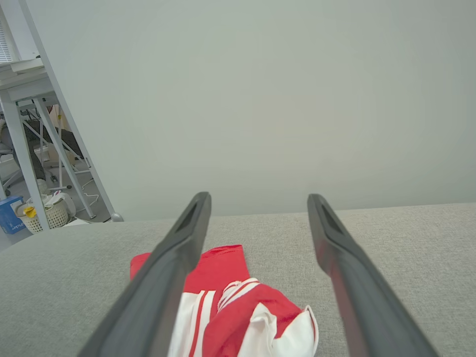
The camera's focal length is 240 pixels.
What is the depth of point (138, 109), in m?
0.624
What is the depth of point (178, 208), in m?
0.728
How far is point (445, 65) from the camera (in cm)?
42.6
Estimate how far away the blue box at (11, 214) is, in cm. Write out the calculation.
Real size ~ 18.4 cm
Opposite edges: (5, 200), (19, 230)
Size in the image = sqrt((19 - 5)**2 + (230 - 200)**2) = 33 px
Distance = focal length * real size / size in the image = 240 * 18.4 / 33 = 133.8 cm
